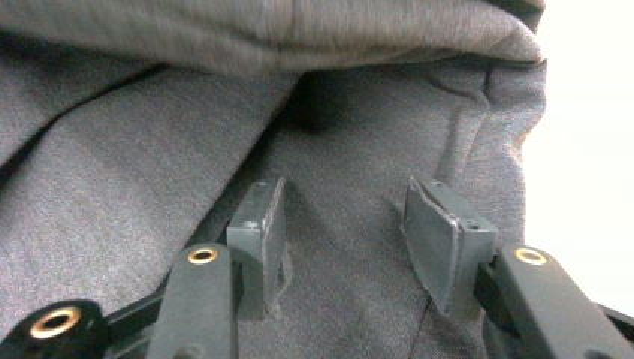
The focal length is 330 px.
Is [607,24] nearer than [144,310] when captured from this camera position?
No

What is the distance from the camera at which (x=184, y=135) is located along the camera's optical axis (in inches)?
4.88

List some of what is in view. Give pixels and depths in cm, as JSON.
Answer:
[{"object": "cloth", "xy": [135, 195], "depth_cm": 11.3}]

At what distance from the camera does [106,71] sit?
0.137 meters

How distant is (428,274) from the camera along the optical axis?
85 millimetres

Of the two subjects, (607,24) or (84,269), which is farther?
(607,24)

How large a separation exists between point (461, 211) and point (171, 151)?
100 mm

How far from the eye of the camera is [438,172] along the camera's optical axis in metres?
0.120

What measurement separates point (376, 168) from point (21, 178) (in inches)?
5.37

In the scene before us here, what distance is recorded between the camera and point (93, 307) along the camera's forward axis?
0.059 meters

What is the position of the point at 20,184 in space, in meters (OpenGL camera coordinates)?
(-0.112, -0.002, -0.123)

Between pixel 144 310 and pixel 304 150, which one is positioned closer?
pixel 144 310

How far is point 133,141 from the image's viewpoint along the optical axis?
12.5 centimetres

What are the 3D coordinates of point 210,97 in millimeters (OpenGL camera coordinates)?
(-44, 34, -134)

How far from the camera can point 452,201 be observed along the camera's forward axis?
0.081m

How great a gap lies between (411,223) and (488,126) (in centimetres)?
5.8

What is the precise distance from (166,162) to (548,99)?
0.151 metres

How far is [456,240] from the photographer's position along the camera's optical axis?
0.235ft
